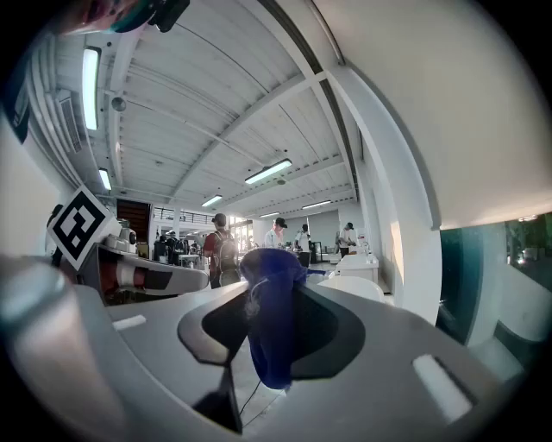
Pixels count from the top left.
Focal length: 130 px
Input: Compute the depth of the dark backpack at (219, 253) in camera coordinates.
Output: approx. 1.60 metres
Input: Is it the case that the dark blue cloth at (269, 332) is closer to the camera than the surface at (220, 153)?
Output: yes
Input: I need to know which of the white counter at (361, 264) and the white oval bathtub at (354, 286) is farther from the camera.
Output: the white counter
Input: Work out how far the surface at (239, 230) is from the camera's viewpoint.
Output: approx. 4.56 metres
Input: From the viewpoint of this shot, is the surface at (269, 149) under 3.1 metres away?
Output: yes
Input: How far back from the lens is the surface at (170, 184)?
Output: approx. 3.06 metres
